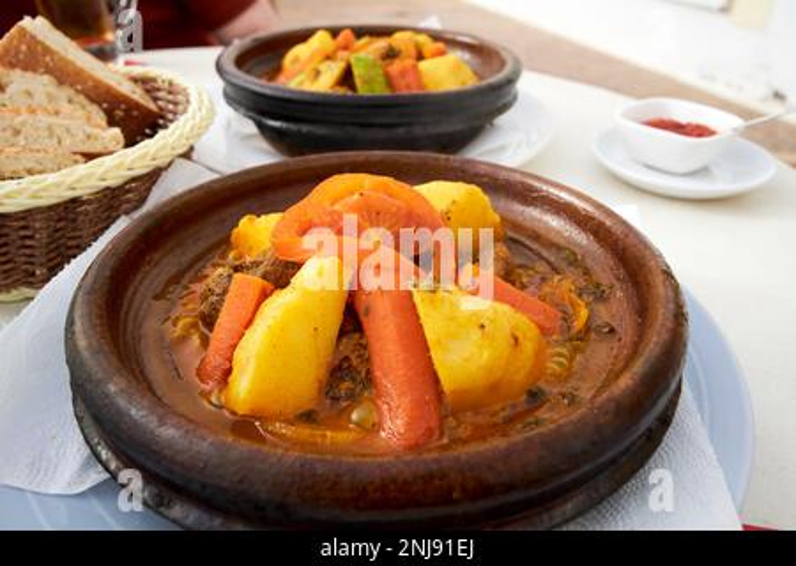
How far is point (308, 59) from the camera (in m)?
0.699
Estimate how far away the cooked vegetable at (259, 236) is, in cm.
40.7
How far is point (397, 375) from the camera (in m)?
0.326
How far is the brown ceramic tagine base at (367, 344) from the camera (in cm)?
28.8
